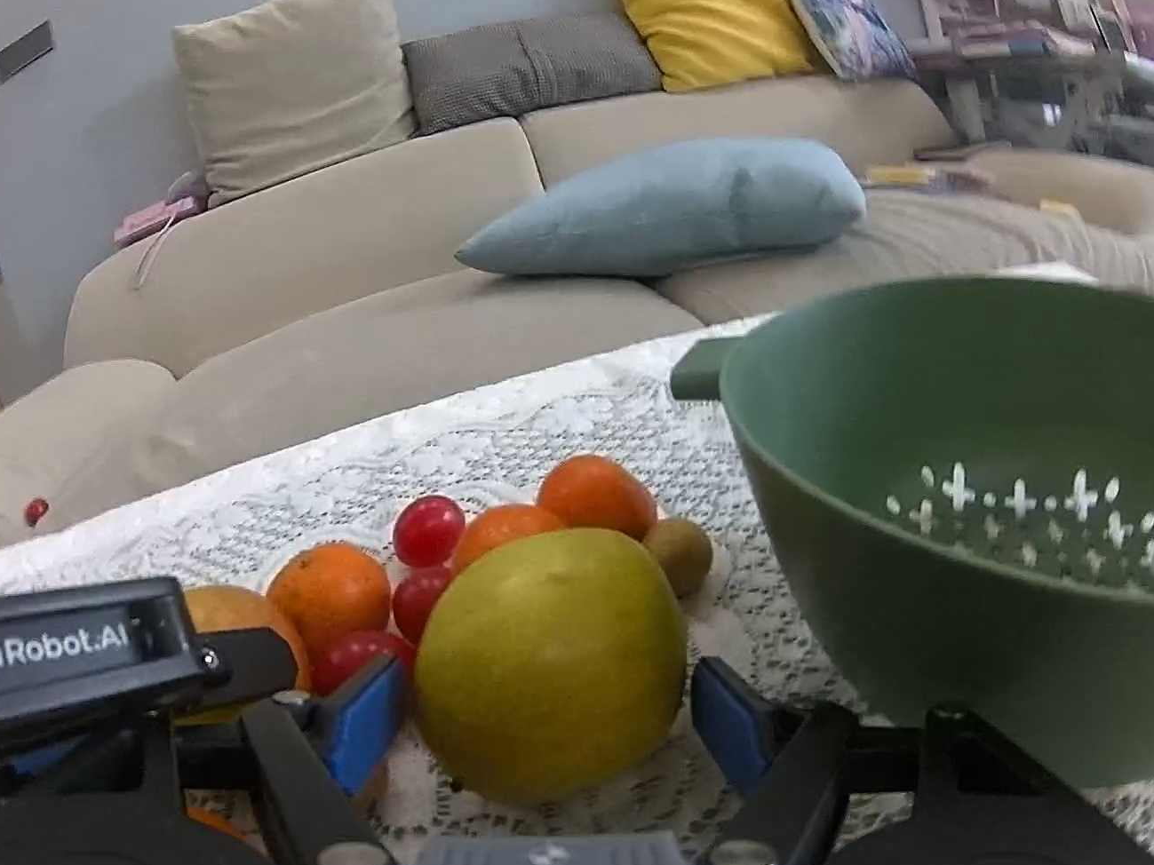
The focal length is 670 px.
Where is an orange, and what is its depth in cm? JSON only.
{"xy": [591, 491], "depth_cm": 22.8}
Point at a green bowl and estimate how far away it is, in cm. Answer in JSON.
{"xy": [1114, 643], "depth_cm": 7.0}
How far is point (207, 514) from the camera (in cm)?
40.0
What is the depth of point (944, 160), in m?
1.080
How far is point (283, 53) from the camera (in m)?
0.988
